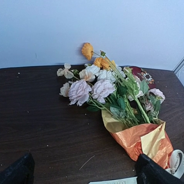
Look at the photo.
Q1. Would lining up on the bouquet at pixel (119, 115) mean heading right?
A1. Yes.

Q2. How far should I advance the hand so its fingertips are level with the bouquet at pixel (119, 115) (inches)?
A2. 9.3

